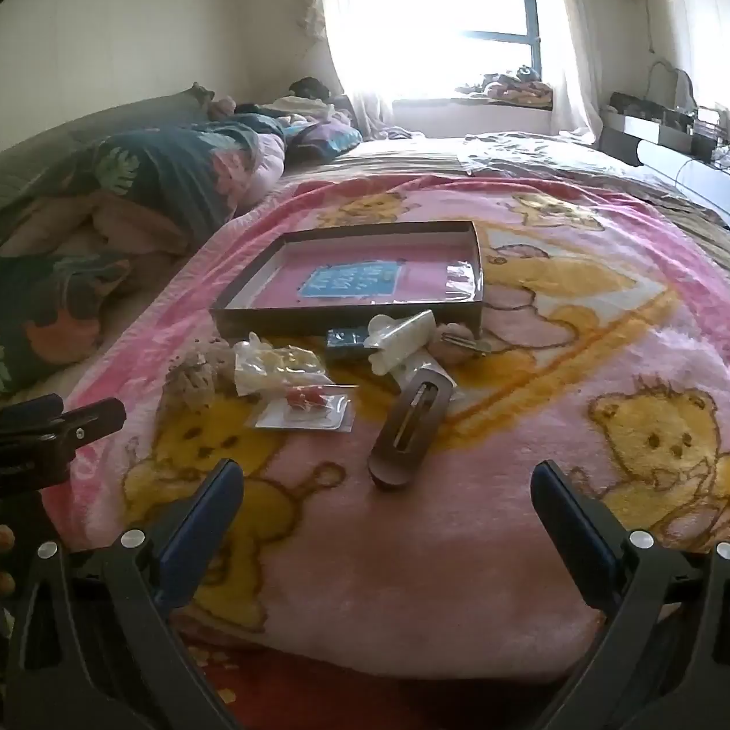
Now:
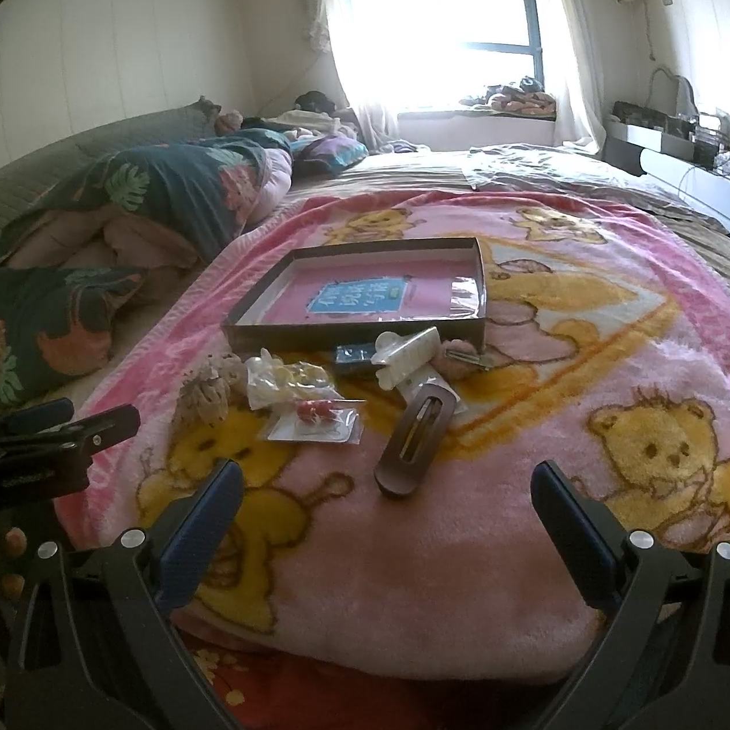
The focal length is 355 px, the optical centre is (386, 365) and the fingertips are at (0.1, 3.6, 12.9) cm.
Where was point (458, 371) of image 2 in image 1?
[454, 356]
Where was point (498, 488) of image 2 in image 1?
[496, 479]
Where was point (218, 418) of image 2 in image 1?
[204, 405]
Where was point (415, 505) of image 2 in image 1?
[409, 497]
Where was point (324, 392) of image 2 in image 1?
[314, 377]
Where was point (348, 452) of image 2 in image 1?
[340, 440]
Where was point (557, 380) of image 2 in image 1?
[556, 366]
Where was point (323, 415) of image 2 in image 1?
[313, 401]
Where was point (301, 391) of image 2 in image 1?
[290, 376]
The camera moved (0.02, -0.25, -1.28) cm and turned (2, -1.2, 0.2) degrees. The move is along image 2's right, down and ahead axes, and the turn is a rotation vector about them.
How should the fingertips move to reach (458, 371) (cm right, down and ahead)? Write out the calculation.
In image 1: (454, 356)
Lens distortion: small
Corrected for the turn = (454, 356) rotated by (-2, 1.2, -0.2) degrees = (462, 368)
Parallax in x = 462 − 458 = 4 px, too small to triangulate
Depth by eye ≈ 31.1 cm
Right of the camera = (x − centre x) × depth / focal length = (458 − 386) × 31.1 / 355 = 6.3 cm
Down from the camera = (y − centre y) × depth / focal length = (371 − 365) × 31.1 / 355 = 0.5 cm
From the fingertips = (right, down, depth) − fingertips = (6.3, 0.5, 31.1) − (0.1, 3.6, 12.9) = (6.2, -3.1, 18.2) cm
Between the fingers? no
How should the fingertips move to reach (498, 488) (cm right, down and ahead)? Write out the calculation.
In image 1: (496, 479)
Lens distortion: small
Corrected for the turn = (496, 479) rotated by (-2, 1.2, -0.2) degrees = (506, 493)
Parallax in x = 506 − 498 = 8 px, too small to triangulate
Depth by eye ≈ 22.3 cm
Right of the camera ≈ 7.6 cm
Down from the camera ≈ 8.4 cm
From the fingertips = (right, down, depth) − fingertips = (7.6, 8.4, 22.3) − (0.1, 3.6, 12.9) = (7.5, 4.8, 9.4) cm
Between the fingers? no
